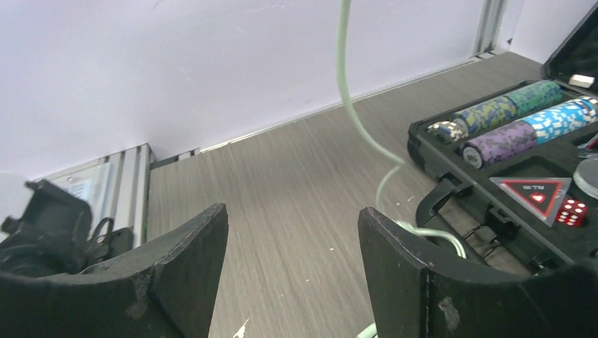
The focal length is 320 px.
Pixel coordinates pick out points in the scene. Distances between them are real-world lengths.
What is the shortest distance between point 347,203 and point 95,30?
44.0 cm

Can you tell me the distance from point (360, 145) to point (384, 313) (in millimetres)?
392

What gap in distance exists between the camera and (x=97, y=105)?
0.52 meters

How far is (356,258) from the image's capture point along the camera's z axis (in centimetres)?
34.2

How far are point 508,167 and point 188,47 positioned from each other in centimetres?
48.3

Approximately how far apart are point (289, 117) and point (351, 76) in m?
0.15

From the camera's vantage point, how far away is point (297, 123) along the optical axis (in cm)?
55.6

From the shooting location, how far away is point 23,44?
0.44 meters

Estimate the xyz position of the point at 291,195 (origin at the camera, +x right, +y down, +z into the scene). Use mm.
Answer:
(-10, 36, 428)

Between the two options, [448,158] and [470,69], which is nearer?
[448,158]

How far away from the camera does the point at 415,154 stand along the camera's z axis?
41.2cm

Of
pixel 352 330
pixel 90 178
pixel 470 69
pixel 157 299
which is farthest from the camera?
pixel 470 69

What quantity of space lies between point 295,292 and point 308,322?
3.4 cm

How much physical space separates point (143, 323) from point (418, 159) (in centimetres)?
39.4

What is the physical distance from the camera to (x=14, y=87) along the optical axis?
0.47 metres

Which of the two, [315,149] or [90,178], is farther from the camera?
[90,178]

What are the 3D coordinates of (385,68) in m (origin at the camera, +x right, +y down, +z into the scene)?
(0.179, -0.207, 0.654)

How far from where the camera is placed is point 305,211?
403 mm

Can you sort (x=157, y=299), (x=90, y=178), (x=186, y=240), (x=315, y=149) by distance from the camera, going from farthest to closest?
1. (x=90, y=178)
2. (x=315, y=149)
3. (x=186, y=240)
4. (x=157, y=299)

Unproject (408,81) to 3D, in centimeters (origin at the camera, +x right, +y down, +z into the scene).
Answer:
(22.3, -17.8, 64.3)

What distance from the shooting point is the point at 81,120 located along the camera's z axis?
1.738 feet

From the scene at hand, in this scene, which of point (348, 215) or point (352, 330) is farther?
point (348, 215)

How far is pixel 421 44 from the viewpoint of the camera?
64.6 cm
